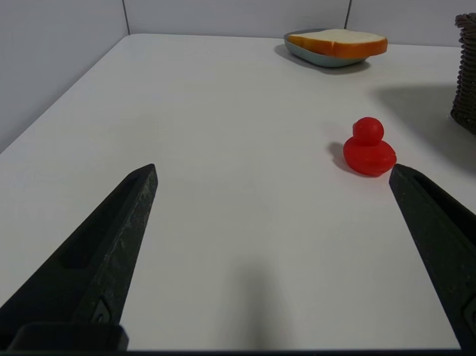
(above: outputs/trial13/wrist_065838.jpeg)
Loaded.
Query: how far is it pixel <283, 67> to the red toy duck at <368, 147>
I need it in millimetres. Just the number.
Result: 243
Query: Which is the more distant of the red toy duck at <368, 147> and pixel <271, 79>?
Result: pixel <271, 79>
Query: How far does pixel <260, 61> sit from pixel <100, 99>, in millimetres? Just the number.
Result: 246
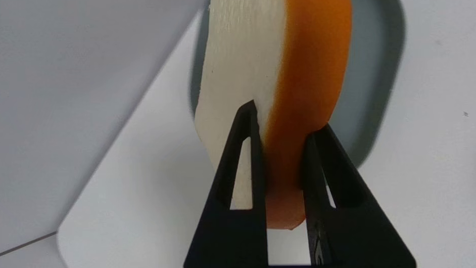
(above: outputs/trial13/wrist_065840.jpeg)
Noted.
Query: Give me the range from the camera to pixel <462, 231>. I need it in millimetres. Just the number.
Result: 183
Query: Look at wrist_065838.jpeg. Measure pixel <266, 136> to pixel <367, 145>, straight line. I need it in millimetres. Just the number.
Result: 104
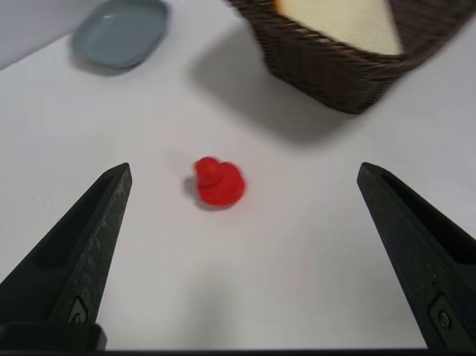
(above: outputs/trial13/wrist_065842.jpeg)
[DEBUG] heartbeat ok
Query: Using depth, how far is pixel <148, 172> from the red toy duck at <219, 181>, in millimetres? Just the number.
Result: 94
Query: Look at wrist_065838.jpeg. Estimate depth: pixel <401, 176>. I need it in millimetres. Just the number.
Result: 110
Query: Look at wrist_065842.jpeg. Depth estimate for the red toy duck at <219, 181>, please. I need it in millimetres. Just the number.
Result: 299
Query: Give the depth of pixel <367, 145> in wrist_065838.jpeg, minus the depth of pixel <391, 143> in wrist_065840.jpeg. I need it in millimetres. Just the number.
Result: 96
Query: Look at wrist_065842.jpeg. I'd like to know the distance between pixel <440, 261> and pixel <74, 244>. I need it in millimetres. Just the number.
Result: 90
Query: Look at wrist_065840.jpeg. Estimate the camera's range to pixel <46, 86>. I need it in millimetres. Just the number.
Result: 261
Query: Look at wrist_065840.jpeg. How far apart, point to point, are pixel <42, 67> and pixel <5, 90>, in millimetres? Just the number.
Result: 31
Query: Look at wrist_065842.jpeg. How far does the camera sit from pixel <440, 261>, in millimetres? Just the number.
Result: 80
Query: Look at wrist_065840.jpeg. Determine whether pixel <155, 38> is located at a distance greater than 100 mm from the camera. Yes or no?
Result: yes
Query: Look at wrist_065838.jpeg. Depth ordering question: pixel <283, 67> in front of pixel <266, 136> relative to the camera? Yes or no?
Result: no
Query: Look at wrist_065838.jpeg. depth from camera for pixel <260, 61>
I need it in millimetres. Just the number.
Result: 499
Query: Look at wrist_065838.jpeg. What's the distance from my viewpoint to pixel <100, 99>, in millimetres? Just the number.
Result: 402
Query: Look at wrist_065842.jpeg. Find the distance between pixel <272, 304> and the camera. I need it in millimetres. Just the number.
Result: 272
